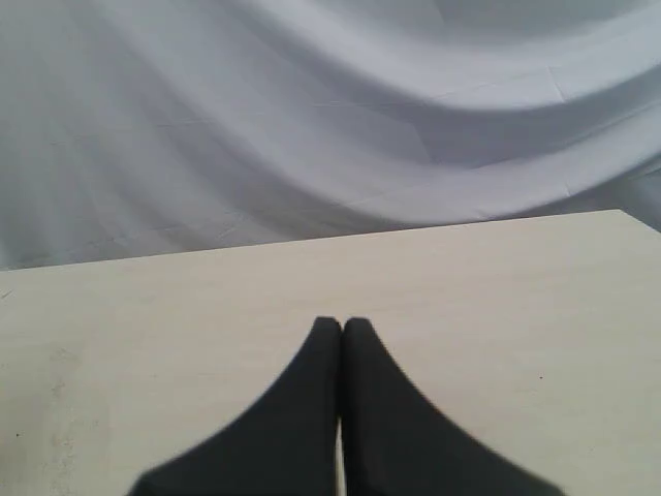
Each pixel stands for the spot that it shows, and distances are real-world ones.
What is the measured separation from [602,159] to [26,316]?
3.476 ft

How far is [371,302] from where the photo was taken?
55.7 centimetres

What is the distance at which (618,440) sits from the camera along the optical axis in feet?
1.183

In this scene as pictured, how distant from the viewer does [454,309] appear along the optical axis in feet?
1.742

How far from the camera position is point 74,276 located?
0.681 m

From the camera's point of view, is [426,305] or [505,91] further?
[505,91]

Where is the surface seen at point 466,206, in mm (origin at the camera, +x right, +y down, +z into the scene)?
(292, -45, 1085)

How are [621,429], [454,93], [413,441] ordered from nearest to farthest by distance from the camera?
[413,441] → [621,429] → [454,93]

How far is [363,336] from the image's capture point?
106mm

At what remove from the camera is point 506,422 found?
385mm

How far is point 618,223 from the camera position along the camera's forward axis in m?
0.689

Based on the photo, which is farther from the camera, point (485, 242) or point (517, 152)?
point (517, 152)

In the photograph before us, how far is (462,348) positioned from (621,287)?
20.8 centimetres

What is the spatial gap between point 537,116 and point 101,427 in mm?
932

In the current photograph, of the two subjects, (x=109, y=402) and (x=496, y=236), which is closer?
(x=109, y=402)

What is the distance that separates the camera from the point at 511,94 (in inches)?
39.50

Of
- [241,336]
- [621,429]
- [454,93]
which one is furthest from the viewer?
[454,93]

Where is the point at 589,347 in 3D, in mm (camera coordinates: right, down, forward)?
(232, 107, 458)

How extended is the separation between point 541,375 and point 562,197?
2.481 feet

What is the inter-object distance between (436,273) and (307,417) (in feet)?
1.788

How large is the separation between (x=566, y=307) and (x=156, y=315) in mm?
436

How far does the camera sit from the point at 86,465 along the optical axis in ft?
1.247

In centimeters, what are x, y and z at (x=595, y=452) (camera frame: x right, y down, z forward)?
(18.3, 15.5, 35.4)
